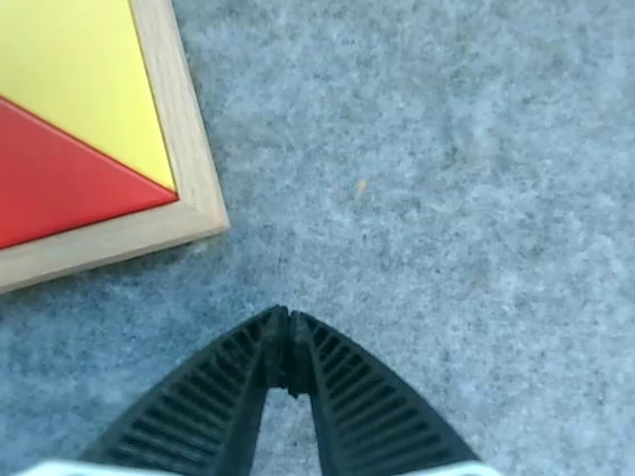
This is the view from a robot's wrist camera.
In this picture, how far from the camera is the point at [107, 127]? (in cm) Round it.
Close to 13 cm.
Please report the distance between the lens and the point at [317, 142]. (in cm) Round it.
It's roughly 14 cm from the lens.
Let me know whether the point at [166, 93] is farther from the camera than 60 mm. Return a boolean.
true
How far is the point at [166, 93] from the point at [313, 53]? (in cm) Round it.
Roughly 4 cm in a straight line.
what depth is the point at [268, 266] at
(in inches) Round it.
I'd say 5 in.
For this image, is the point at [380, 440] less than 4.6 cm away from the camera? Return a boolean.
false
